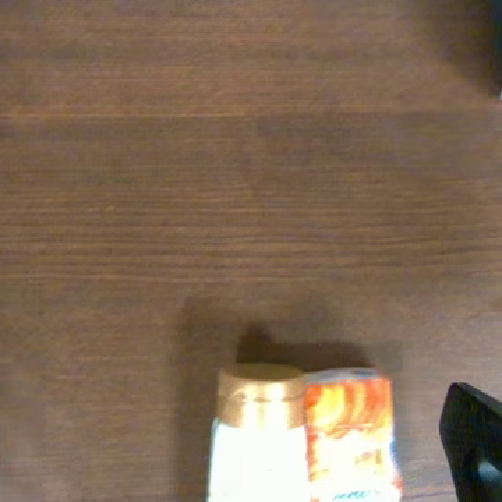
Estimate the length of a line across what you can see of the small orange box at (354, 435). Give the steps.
Actual span ≈ 4.6 cm
Edges: (308, 438), (392, 433)
Span in pixels = √((392 - 308)² + (438 - 433)²) = 84 px
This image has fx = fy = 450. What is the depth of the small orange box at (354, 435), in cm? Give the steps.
Distance from the camera = focal length · actual span / span in pixels = 450 · 4.6 / 84 = 24.6 cm
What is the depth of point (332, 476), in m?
0.247
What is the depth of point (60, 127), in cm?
28.4
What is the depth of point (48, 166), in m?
0.283
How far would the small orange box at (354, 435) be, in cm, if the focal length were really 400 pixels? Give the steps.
Distance from the camera = focal length · actual span / span in pixels = 400 · 4.6 / 84 = 21.9 cm
